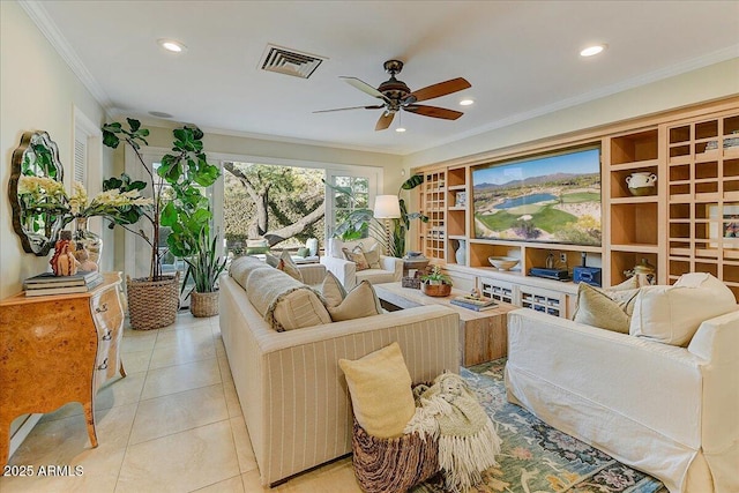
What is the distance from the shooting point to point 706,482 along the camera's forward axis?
1423mm

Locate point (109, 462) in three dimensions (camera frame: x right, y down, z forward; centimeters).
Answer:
(-134, 112, 175)

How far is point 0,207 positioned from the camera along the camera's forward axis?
1.80m

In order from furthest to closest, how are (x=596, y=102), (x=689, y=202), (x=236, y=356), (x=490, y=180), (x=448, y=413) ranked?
(x=490, y=180) → (x=596, y=102) → (x=689, y=202) → (x=236, y=356) → (x=448, y=413)

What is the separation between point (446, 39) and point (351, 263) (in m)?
3.06

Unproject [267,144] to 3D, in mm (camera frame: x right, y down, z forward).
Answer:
(-1510, -1501, 4992)

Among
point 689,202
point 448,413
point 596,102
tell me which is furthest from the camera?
point 596,102

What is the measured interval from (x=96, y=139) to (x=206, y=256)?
167cm

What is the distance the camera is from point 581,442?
186 cm

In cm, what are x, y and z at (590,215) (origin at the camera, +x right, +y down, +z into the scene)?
(235, -33, 360)

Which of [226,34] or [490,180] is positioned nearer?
[226,34]

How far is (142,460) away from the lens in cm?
176

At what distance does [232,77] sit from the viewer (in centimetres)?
302

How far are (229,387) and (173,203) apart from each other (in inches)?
104

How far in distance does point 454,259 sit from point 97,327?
467 cm

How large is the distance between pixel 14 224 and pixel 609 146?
4756 millimetres

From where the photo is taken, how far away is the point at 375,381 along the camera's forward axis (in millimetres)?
1542

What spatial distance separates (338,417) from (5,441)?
5.36 feet

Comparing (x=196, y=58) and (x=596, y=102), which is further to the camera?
(x=596, y=102)

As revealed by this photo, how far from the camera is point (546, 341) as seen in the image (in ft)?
6.53

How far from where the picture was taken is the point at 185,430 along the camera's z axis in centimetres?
203

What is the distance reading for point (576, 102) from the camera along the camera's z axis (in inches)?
137
